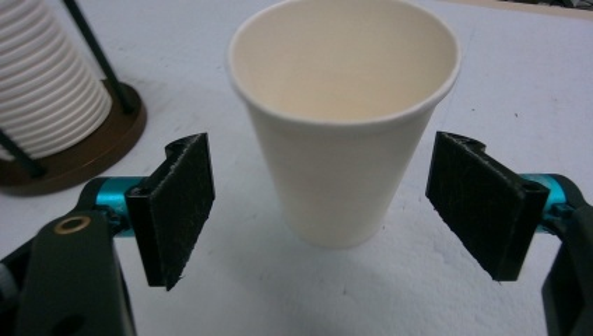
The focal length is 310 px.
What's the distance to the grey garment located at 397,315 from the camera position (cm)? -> no grey garment visible
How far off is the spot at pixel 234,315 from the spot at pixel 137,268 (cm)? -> 5.5cm
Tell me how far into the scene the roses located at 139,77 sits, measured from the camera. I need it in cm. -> can't see any roses
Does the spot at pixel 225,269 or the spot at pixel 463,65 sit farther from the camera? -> the spot at pixel 463,65
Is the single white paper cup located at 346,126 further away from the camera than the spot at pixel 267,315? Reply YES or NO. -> NO
